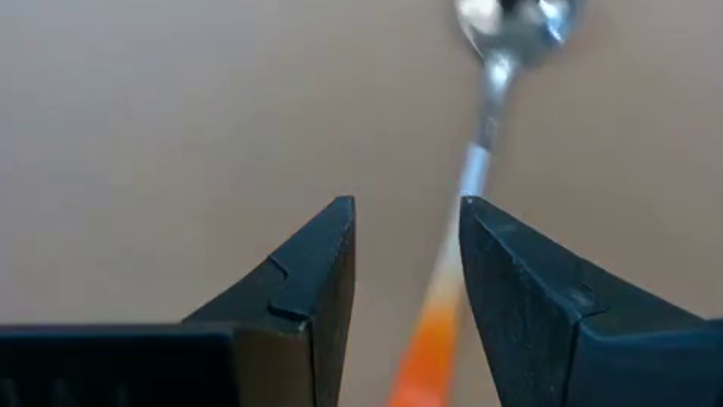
- Advance the TCP 9.4cm along its approach direction: would it remain short of the spoon at 496,68? (yes/no)
- No.
- In gripper terms, how much left/right and up/down until the tool tip points at the spoon at 496,68 (cm)? Roughly is fine.
- Right 3cm / up 2cm.
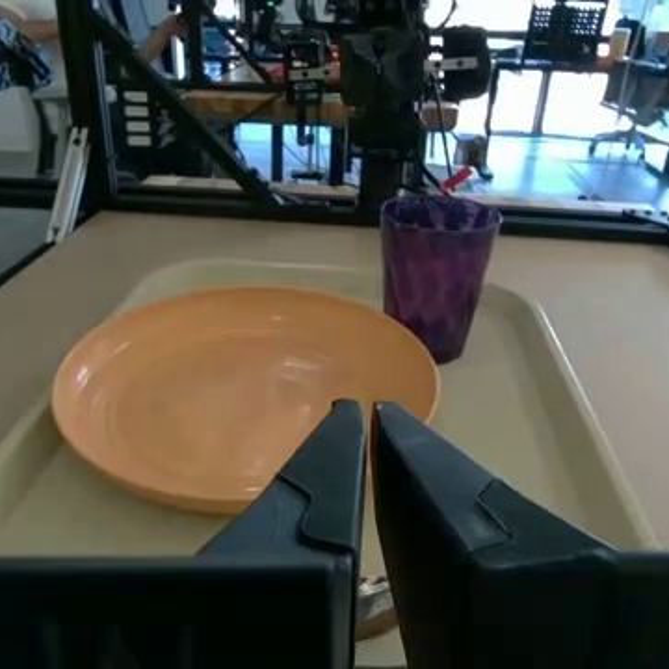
- Advance the TCP 16cm along its approach direction: would it remain short of the plate at 242,393? (yes/no)
- Yes.
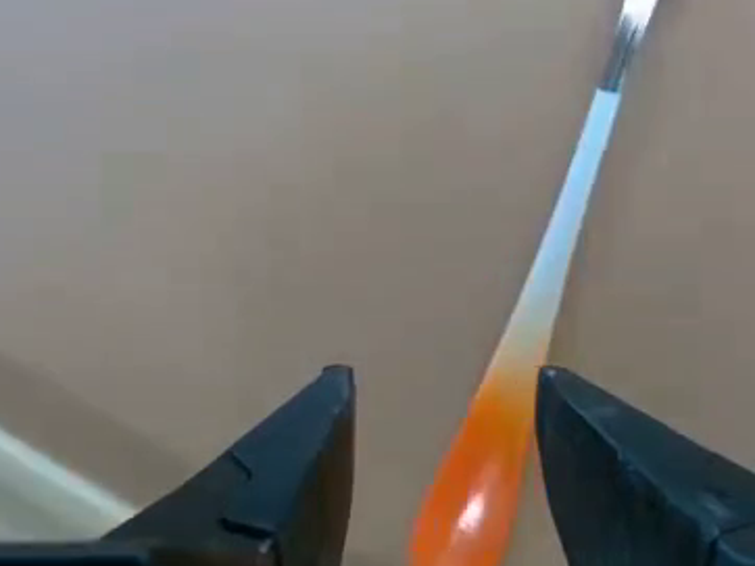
- Advance the TCP 3cm along its approach direction: would it remain short of the fork at 570,230? (yes/no)
- Yes.
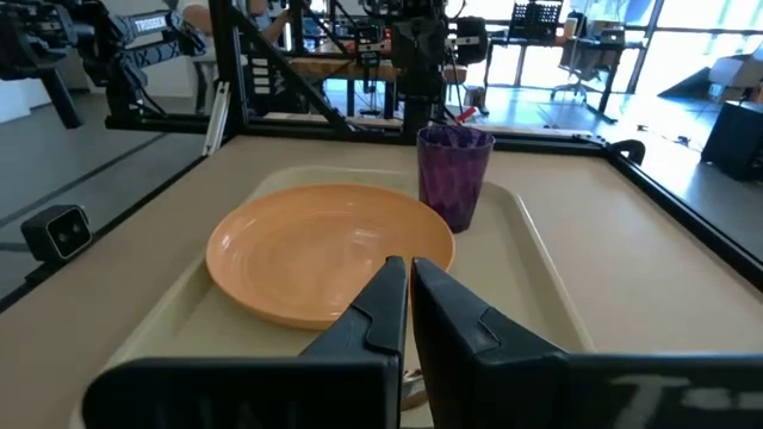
- Advance the TCP 60cm along its approach direction: would it remain short of the plate at 328,252? (yes/no)
- No.
